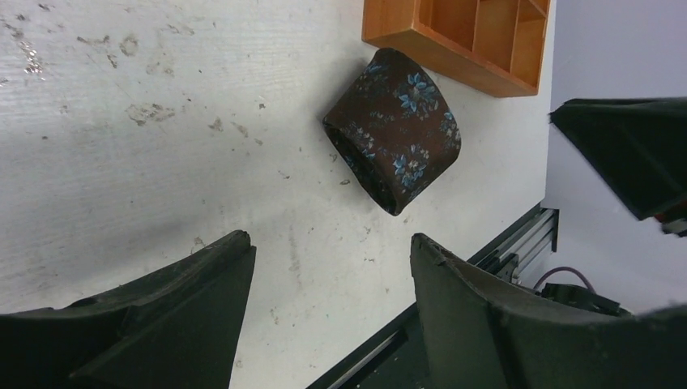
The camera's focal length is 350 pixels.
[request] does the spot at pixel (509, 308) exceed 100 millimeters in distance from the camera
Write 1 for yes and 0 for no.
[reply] 0
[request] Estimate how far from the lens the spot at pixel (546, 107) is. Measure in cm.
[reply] 58.6 centimeters.
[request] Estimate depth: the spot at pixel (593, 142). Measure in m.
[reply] 0.211 meters.
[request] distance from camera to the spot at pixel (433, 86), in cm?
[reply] 22.7 centimeters.
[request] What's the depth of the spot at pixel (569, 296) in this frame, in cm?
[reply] 42.0 centimeters.
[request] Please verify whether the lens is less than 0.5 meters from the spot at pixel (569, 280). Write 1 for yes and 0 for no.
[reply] 0
